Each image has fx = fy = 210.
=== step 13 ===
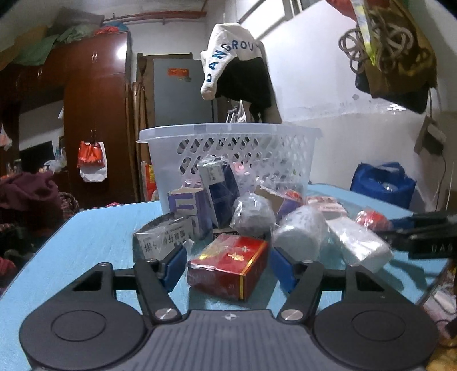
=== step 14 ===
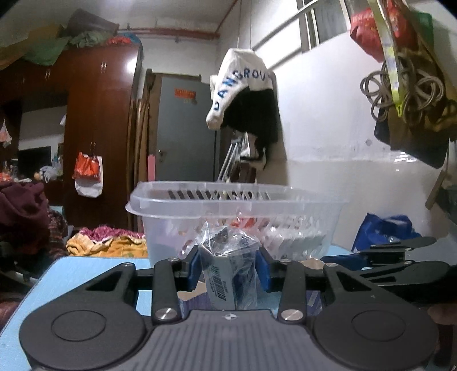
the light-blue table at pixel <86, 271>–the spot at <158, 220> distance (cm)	19.0
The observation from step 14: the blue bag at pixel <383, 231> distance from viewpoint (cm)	62.1
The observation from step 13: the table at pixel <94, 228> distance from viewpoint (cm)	27.5
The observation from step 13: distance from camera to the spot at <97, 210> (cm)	36.1
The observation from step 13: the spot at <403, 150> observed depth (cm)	55.5
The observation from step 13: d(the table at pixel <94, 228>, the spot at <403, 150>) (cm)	90.6
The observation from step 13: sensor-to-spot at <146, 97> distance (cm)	242.2
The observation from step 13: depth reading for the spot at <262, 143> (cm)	28.1
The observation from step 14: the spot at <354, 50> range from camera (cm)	67.1
